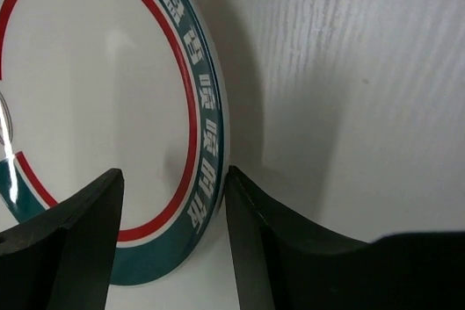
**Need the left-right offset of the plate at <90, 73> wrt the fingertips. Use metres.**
left: 0.046

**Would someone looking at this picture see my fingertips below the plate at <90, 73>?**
yes

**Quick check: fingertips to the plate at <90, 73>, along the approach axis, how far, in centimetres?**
6.4

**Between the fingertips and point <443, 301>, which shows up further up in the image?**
the fingertips

